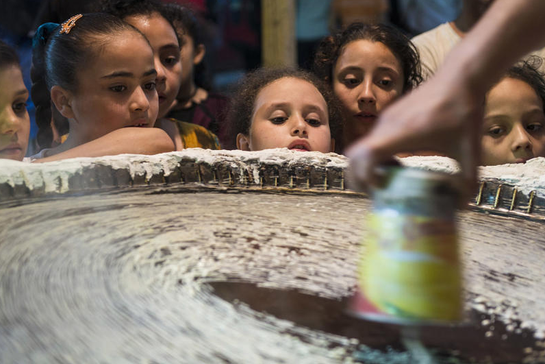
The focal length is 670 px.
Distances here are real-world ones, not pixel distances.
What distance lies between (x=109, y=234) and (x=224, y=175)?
41 centimetres

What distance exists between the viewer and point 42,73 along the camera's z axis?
1702mm

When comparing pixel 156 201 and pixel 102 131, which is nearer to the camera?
pixel 156 201

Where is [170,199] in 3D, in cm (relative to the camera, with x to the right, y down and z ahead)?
(-18, 3, 117)

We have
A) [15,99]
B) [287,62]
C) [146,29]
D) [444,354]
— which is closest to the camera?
[444,354]

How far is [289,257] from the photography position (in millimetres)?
949

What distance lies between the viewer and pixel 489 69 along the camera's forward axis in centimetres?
67

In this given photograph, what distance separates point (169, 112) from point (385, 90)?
803mm

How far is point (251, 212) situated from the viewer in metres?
1.14

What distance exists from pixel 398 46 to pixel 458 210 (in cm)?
94

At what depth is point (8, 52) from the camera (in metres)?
1.52

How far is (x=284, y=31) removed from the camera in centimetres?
359

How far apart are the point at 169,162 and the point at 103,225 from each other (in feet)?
1.03

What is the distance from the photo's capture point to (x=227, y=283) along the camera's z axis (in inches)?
33.0

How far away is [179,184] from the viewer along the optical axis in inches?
49.6

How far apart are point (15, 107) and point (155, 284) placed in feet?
2.80

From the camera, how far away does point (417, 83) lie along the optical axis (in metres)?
2.08

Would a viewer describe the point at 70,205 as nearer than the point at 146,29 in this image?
Yes

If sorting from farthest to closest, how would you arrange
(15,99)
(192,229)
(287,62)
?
1. (287,62)
2. (15,99)
3. (192,229)

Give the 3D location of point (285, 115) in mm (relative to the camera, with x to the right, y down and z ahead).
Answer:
(34, -179, 1793)

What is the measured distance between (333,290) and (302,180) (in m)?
0.54

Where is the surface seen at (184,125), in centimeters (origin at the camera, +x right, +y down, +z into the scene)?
(-28, -18, 209)
